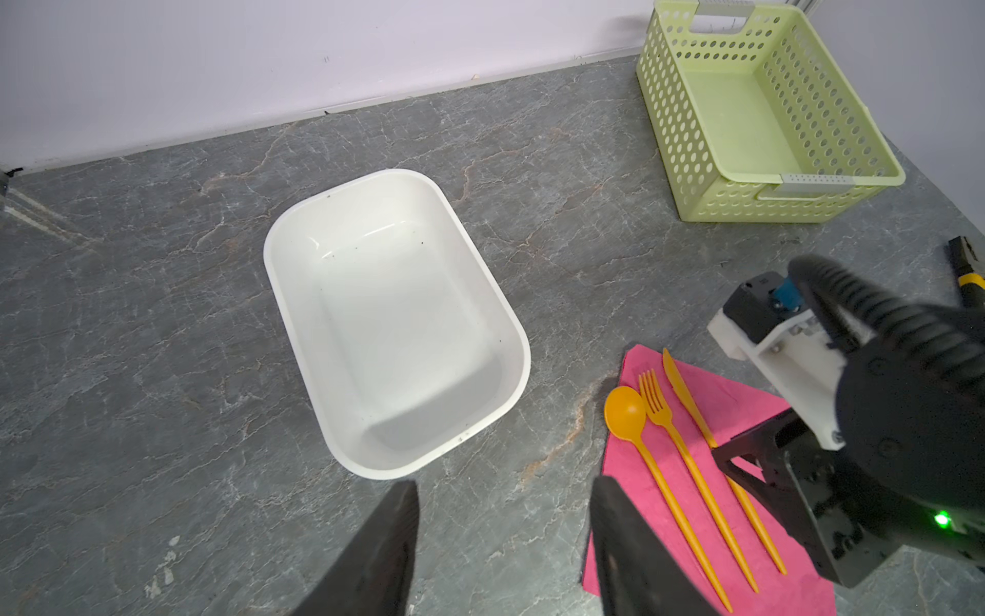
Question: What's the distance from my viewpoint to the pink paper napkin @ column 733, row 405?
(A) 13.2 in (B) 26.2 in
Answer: A

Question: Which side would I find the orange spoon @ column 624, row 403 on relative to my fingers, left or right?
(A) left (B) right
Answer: B

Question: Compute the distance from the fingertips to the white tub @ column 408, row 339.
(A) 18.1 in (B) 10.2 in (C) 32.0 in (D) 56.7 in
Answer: B

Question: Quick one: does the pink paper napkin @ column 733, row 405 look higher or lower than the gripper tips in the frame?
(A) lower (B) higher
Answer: B

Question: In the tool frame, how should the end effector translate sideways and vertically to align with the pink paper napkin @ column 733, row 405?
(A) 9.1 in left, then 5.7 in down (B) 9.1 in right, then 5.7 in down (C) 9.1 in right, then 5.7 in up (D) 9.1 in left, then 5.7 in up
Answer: B

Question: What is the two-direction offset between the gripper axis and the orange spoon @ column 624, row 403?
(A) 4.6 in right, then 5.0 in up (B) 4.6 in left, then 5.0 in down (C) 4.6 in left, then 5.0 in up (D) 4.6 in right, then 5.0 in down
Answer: D

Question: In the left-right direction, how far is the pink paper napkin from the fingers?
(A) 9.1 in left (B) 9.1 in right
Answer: B

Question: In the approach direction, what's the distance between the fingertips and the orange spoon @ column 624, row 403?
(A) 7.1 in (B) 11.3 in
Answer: A

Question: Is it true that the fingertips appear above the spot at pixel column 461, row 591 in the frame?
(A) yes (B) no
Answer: A

